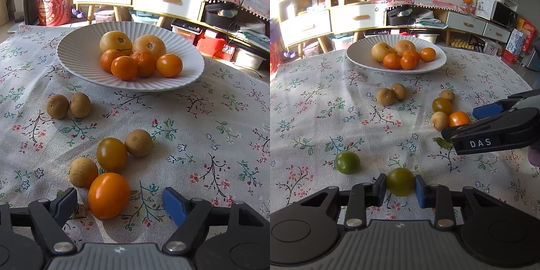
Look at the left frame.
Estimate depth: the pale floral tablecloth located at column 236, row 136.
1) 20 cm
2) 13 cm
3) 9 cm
1
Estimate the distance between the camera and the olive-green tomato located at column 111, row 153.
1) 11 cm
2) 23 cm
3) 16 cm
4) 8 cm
3
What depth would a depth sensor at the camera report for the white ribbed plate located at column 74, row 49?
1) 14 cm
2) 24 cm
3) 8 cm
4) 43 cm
2
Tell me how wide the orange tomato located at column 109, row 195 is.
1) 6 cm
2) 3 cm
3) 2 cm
2
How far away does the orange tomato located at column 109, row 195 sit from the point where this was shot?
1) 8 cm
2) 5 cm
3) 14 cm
3
